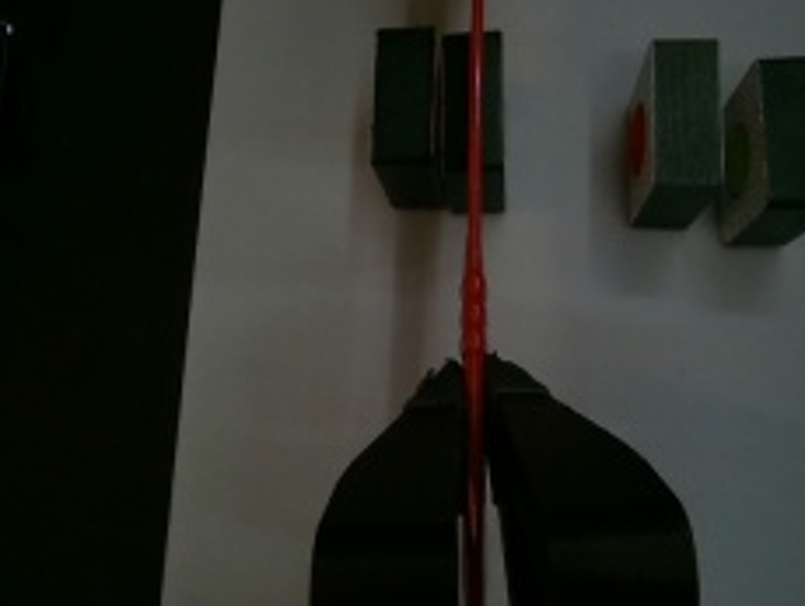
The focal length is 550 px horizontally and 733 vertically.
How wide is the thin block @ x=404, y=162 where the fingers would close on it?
0.016 meters
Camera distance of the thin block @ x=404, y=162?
0.153 meters
